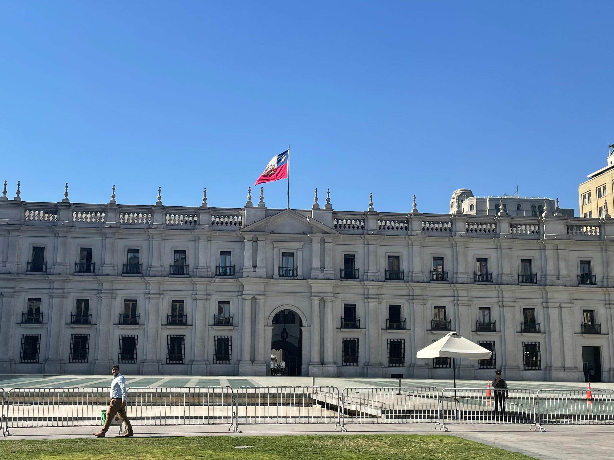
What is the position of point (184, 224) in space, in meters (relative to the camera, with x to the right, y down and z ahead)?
(-9.50, -0.42, 50.92)

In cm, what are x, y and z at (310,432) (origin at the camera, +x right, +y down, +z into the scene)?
(8, 564, 1834)

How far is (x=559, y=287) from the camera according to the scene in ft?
169

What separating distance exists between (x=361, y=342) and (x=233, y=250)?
12.1 meters

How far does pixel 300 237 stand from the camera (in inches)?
2002

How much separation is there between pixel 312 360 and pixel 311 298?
15.2ft

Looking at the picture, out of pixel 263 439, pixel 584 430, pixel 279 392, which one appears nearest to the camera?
pixel 263 439

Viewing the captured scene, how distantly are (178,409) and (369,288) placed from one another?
30.8 metres

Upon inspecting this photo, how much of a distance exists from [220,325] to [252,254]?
5.89 metres

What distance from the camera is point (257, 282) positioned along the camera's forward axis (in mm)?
49377

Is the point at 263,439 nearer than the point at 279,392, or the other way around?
the point at 263,439

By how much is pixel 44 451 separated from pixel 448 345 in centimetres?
1512

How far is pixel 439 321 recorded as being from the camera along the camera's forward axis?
51.2 m

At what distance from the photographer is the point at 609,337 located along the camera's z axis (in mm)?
51434

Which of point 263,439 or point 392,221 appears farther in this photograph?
point 392,221

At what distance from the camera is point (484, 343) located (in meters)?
51.2

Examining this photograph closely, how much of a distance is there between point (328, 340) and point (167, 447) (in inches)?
1370

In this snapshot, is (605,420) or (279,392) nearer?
(605,420)

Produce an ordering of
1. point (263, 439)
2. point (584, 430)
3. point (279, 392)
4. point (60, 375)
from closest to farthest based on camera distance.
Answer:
point (263, 439)
point (584, 430)
point (279, 392)
point (60, 375)

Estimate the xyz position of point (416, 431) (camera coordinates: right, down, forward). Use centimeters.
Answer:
(308, 570, 1877)

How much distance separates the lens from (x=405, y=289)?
167ft

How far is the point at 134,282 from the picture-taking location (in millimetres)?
49175

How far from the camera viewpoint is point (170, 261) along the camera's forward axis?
50.1 metres
